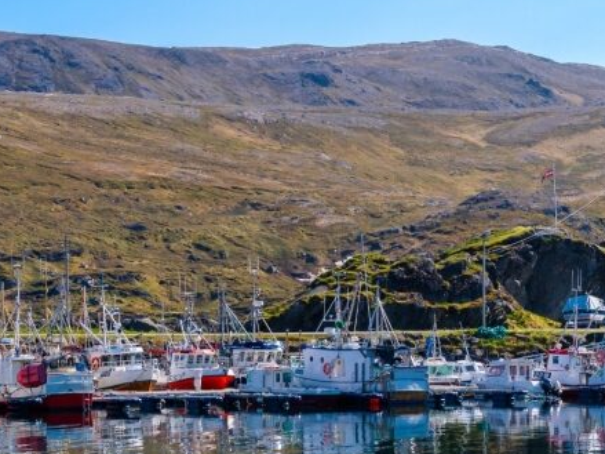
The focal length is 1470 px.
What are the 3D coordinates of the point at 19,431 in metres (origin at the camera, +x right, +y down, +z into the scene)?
(-14.79, 10.69, 77.82)

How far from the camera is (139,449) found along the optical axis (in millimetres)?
65836

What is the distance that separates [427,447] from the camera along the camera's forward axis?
64.3m

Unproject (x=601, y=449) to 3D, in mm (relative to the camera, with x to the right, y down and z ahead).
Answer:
(12527, 9301, 61496)

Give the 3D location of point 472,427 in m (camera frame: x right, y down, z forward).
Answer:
(8.80, 10.38, 76.37)

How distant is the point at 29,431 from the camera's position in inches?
3061

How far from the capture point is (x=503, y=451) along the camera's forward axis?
61212 mm

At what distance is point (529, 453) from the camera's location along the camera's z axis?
199 ft

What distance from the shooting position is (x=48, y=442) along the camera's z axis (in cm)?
7036

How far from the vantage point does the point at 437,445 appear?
65631mm

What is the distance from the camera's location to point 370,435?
7203 centimetres

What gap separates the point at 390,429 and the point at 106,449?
16.4m

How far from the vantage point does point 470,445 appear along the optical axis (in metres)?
65.0
